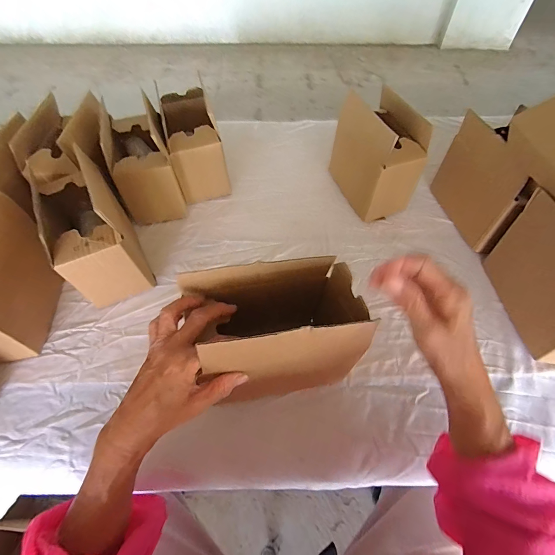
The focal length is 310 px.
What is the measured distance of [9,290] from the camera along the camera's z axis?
396mm

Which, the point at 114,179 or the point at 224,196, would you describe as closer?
the point at 114,179

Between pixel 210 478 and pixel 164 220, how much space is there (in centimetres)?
43.7

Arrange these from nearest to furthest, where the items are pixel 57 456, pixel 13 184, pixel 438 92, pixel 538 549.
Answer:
pixel 538 549 → pixel 57 456 → pixel 13 184 → pixel 438 92

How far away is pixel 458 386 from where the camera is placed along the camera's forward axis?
25.2 centimetres

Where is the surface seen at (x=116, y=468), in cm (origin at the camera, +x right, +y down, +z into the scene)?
(-13.3, 15.7, 25.6)

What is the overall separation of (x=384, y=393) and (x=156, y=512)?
290 millimetres

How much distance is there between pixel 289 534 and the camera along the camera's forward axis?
85.1cm

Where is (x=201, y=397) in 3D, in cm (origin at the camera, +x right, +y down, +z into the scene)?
(-6.8, 10.7, 27.9)

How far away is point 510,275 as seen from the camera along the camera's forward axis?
0.47m

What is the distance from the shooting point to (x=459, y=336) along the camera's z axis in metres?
0.25

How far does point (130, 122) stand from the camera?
585mm

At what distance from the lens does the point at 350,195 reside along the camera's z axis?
1.944 ft

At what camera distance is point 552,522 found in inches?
9.22

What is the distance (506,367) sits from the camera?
1.409ft

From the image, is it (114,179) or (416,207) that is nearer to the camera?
(114,179)

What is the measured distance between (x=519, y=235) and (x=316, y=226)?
30.4 centimetres

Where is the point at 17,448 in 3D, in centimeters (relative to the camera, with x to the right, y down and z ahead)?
(-31.6, 20.7, 37.8)

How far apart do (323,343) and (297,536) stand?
2.794ft

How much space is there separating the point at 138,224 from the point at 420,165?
1.666ft

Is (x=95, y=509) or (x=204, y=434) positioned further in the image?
(x=204, y=434)

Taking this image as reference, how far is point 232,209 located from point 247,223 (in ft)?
0.15

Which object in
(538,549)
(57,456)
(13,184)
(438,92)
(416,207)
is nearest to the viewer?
(538,549)
